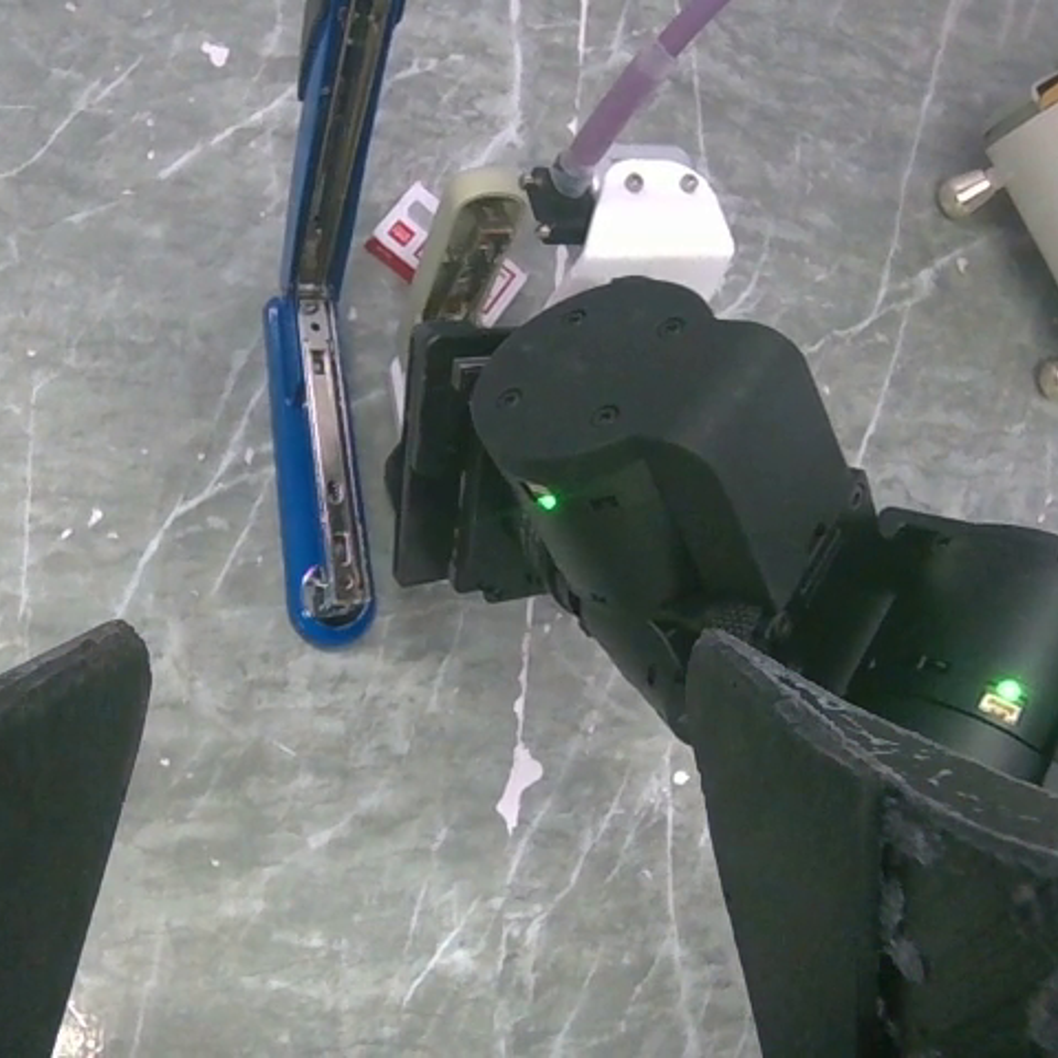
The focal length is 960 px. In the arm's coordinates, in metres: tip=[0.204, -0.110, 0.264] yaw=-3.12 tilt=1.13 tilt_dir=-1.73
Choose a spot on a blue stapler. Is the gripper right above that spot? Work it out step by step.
Blue stapler: at (333, 111)
Spot straight below the gripper: (217, 703)
Gap right in the image ≈ 0.014 m
Gap up in the image ≈ 0.201 m
Image right, in the arm's axes = (cos(yaw), sin(yaw)) = (cos(-3.12), sin(-3.12)) = (-1.000, -0.022)
Image up, in the arm's axes = (-sin(yaw), cos(yaw)) = (0.022, -1.000)
Move = gap right · image right + gap up · image up = 0.014 · (-1.000, -0.022) + 0.201 · (0.022, -1.000) = (-0.010, -0.201) m
New position = tip + move = (0.204, -0.110) + (-0.010, -0.201) = (0.194, -0.311) m
Length of the move = √((-0.010)² + (-0.201)²) = 0.201 m
Lined up (within 0.02 m)? 0.201 ≥ 0.02, so no
